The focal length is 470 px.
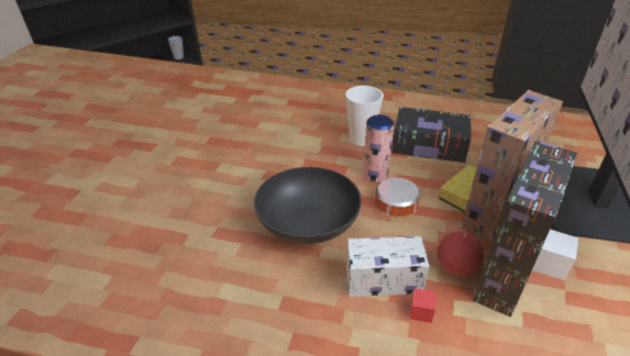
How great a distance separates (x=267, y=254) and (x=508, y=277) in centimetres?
39.4

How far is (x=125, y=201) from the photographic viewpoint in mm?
930

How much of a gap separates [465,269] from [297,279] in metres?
0.273

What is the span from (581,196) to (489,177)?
0.931 ft

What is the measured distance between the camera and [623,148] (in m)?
0.777

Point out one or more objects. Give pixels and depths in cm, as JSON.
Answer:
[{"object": "block", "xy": [423, 306], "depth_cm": 67.8}, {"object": "can", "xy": [377, 147], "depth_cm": 90.8}, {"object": "box", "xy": [432, 134], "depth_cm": 99.4}]

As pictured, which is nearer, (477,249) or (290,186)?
(477,249)

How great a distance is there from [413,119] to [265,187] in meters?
0.380

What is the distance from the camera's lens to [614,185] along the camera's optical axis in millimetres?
843

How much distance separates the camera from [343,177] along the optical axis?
0.893 meters

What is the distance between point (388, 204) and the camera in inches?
34.13

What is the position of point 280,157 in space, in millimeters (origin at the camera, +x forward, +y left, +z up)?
(1040, 73, 43)

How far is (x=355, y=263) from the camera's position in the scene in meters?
0.703

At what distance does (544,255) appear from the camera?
744 millimetres

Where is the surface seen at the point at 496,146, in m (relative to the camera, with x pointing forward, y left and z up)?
(0.728, -0.285, 0.049)

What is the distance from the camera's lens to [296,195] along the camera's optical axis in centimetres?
91.7
